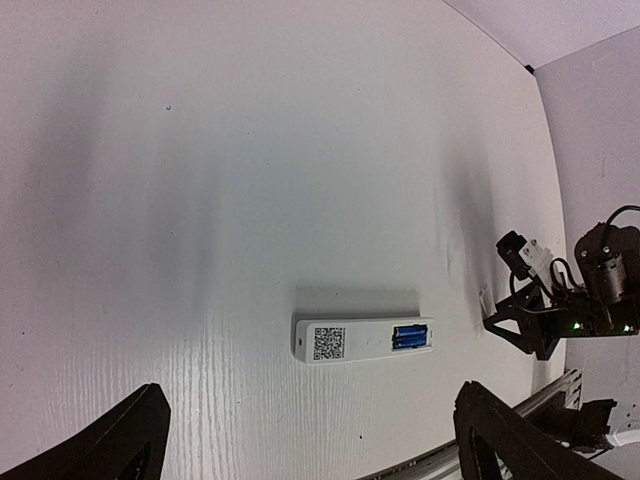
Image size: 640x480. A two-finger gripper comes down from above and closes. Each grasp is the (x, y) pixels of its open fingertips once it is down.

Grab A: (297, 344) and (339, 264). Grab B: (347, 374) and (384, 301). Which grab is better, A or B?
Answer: B

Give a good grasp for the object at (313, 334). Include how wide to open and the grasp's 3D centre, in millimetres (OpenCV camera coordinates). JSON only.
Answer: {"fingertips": [[367, 366], [370, 307]], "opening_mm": 57, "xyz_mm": [54, 96, 305]}

